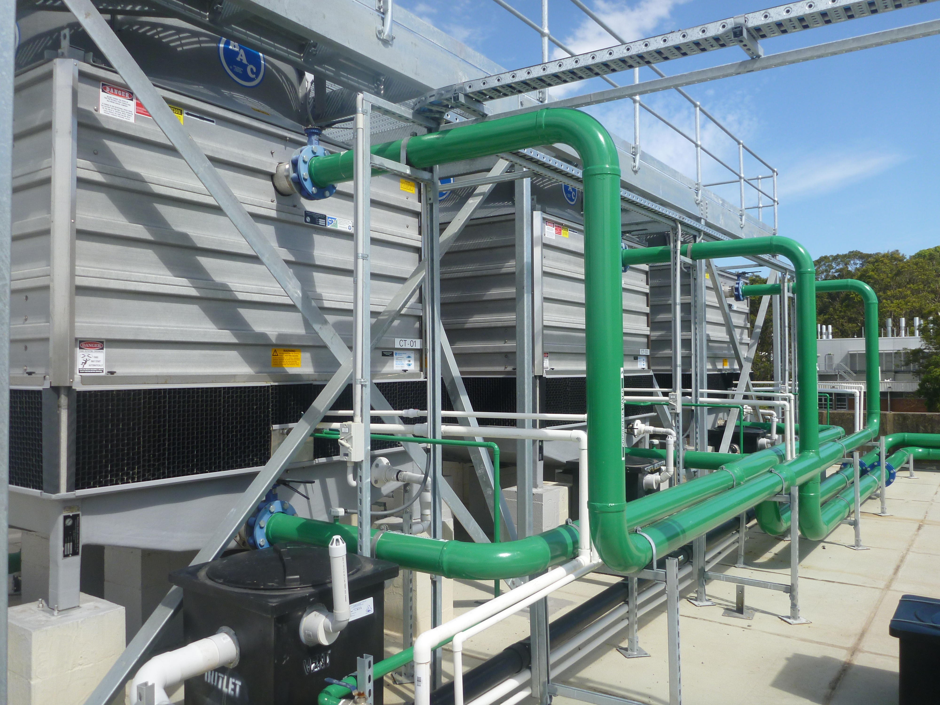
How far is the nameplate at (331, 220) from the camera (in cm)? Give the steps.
Edges: (304, 216), (353, 227)
Real size ≈ 30.1 cm
Size in the image = sqrt((353 - 304)^2 + (227 - 216)^2) = 50 px
Focal length ≈ 760 px
Depth = focal length * real size / size in the image = 760 * 30.1 / 50 = 457.5 cm
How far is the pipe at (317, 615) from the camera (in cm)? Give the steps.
Edges: (344, 541), (306, 644)
Real size ≈ 39.0 cm
Size in the image = sqrt((344 - 306)^2 + (644 - 541)^2) = 110 px
Depth = focal length * real size / size in the image = 760 * 39.0 / 110 = 269.5 cm
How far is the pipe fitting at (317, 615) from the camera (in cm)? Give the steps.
Edges: (343, 539), (304, 643)
Real size ≈ 39.3 cm
Size in the image = sqrt((343 - 304)^2 + (643 - 539)^2) = 111 px
Depth = focal length * real size / size in the image = 760 * 39.3 / 111 = 269.1 cm
